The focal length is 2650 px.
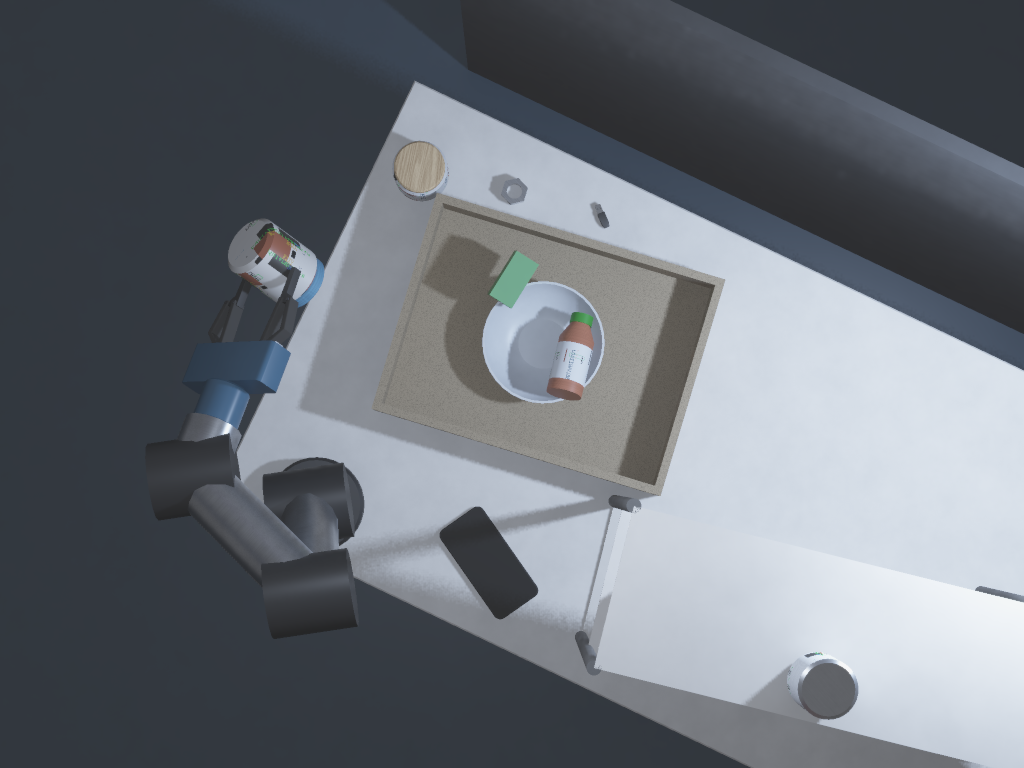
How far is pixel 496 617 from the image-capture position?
11.712 feet

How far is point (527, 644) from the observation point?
3576mm

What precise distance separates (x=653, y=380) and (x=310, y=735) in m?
1.142

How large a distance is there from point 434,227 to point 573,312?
8.54 inches

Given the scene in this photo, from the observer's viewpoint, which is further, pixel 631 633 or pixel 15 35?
pixel 15 35

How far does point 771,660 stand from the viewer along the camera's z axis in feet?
9.837

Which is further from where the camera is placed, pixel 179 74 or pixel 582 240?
pixel 179 74

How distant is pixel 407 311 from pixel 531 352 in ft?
0.609

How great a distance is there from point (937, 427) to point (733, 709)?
470 millimetres

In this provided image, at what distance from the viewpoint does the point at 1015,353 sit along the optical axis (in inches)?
174.48

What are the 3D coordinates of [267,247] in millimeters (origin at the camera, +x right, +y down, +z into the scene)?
(-310, -173, 3367)

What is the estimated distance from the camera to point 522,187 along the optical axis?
358.1 cm

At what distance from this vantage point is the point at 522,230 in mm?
3571

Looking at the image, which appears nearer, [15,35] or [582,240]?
[582,240]

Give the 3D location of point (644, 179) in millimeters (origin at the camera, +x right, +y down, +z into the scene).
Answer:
(222, -343, 4443)

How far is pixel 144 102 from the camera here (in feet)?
14.593

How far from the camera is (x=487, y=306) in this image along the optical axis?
3589 mm
